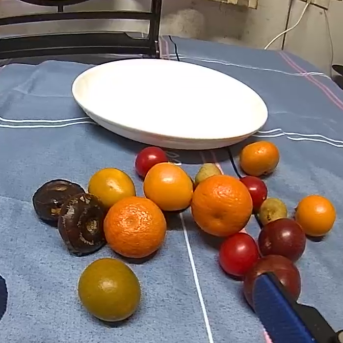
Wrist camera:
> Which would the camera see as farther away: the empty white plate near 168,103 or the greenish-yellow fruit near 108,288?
The empty white plate.
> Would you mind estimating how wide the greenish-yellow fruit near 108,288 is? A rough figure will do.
Around 40 mm.
